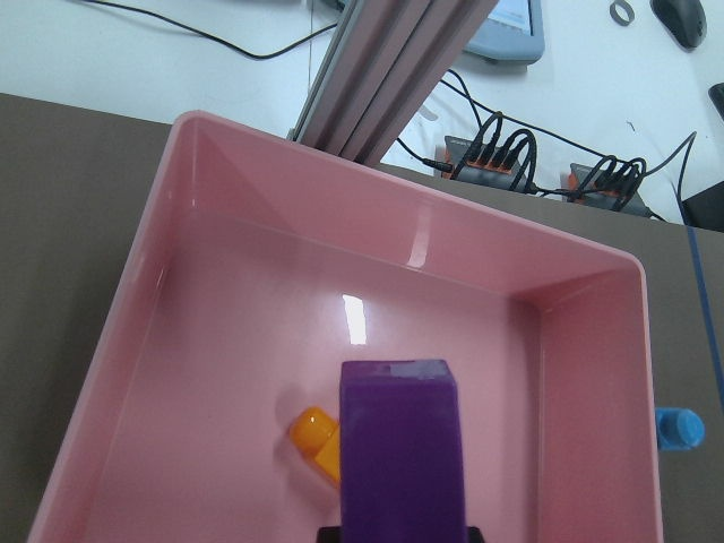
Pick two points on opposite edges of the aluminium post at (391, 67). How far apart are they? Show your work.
True span: about 6.6 cm
Edge pixels: (337, 26), (428, 95)
Span in pixels = sqrt((428 - 337)^2 + (95 - 26)^2) = 114 px
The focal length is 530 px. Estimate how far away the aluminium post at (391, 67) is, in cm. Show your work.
Depth = focal length * true span / span in pixels = 530 * 6.6 / 114 = 30.7 cm
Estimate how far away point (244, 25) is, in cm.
57.3
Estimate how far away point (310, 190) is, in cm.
33.8
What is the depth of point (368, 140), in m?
0.361
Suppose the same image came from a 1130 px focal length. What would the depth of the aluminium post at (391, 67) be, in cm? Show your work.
Depth = focal length * true span / span in pixels = 1130 * 6.6 / 114 = 65.4 cm
